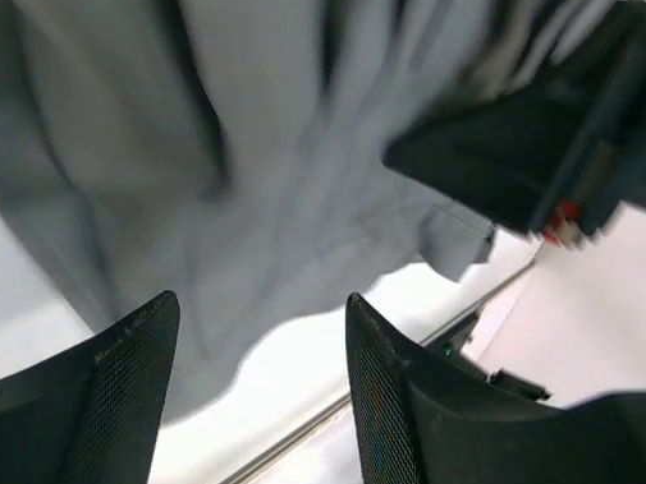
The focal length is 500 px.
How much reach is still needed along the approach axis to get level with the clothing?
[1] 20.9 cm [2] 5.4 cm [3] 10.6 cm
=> 2
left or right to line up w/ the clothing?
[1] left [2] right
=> 1
